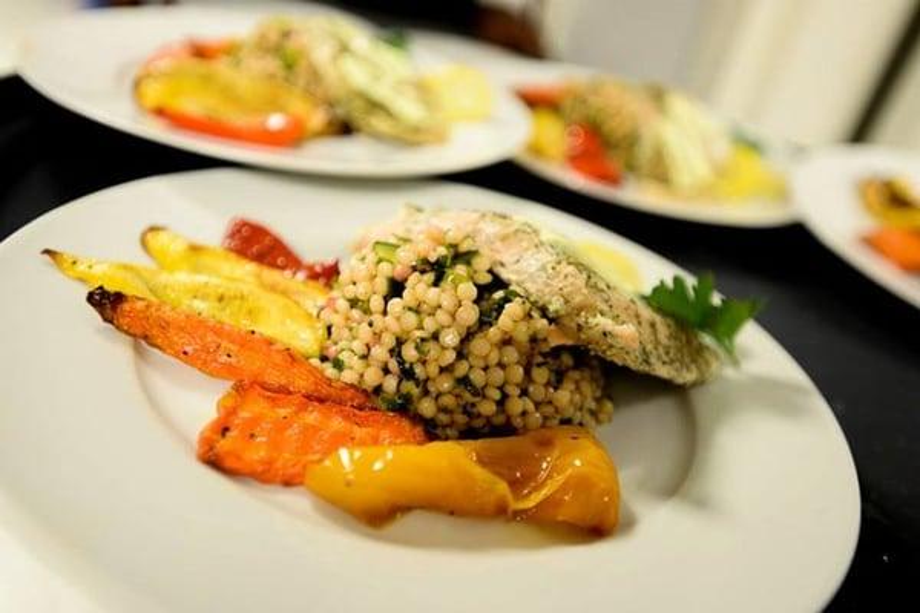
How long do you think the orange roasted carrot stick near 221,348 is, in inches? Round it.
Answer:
4 inches
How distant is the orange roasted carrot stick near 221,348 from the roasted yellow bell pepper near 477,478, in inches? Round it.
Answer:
4 inches
